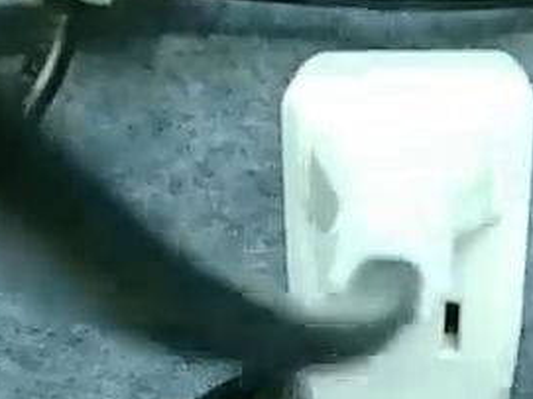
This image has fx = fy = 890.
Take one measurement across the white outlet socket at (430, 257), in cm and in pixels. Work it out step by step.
Physical span ≈ 3.0 cm
Edges: (288, 257), (526, 257)
Span in pixels = 526 - 288 = 238 px
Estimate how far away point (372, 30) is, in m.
0.118
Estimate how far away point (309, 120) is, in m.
0.101
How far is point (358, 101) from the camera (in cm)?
9.9
